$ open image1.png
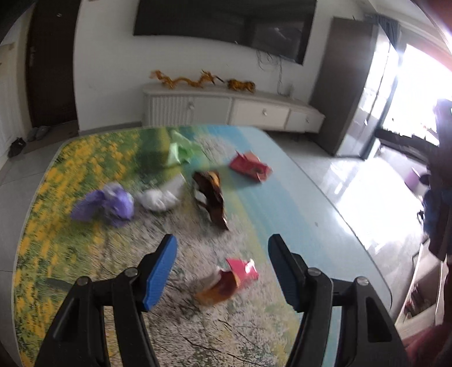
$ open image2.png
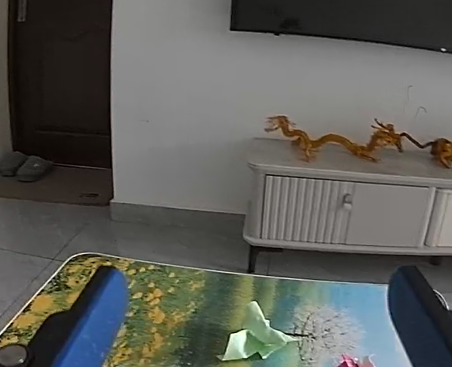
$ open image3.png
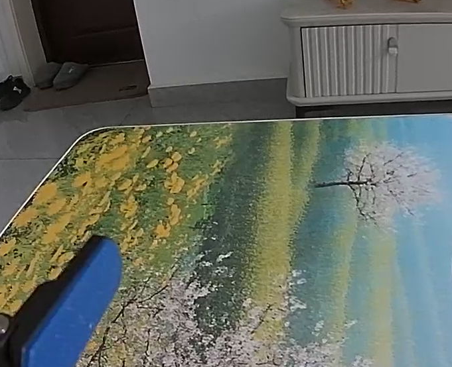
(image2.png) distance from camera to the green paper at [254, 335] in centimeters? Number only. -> 45.3
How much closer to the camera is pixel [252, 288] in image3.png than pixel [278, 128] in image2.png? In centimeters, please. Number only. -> 112.5
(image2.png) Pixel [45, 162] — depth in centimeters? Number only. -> 228.3
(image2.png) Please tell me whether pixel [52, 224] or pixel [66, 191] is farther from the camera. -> pixel [66, 191]
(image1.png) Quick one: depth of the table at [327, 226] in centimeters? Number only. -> 27.4
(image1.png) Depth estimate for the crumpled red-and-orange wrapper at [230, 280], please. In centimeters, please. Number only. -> 15.5
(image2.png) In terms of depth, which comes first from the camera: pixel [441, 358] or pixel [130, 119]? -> pixel [441, 358]
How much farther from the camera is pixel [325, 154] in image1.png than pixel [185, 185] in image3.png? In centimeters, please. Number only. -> 134.6
